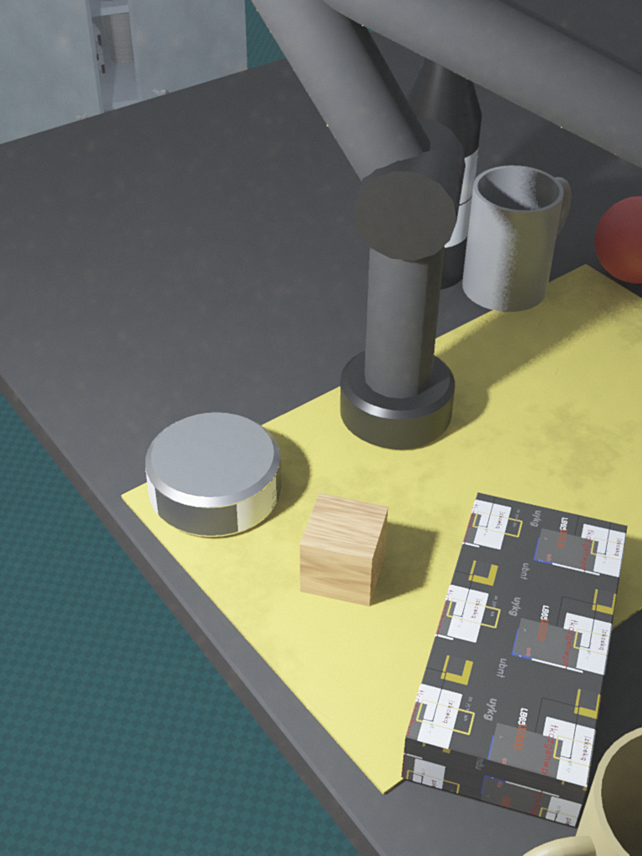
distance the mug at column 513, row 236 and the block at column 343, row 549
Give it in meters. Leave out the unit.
0.312

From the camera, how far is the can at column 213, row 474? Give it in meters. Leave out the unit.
0.703

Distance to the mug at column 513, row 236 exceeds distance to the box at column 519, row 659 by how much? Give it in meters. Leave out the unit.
0.243

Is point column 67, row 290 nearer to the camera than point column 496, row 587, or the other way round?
point column 496, row 587

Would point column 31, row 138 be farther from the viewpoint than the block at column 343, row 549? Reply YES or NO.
YES

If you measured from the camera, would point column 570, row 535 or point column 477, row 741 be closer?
point column 477, row 741

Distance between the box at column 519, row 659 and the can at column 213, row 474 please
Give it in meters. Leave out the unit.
0.221

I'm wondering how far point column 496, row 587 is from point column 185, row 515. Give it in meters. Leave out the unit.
0.195

